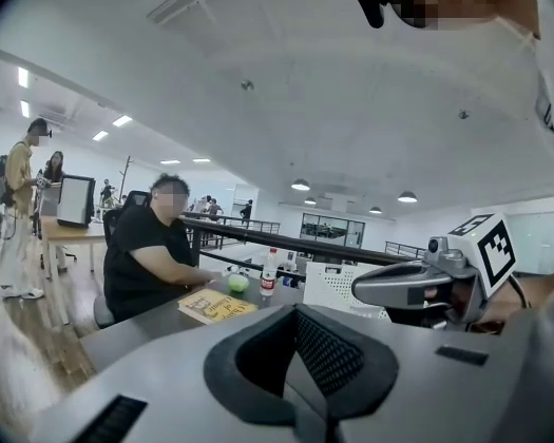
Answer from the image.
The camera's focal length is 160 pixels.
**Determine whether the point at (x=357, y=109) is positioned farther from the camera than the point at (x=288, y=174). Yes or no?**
no

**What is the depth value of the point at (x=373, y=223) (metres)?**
about 5.82 meters

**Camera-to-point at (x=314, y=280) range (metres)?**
about 0.49 meters

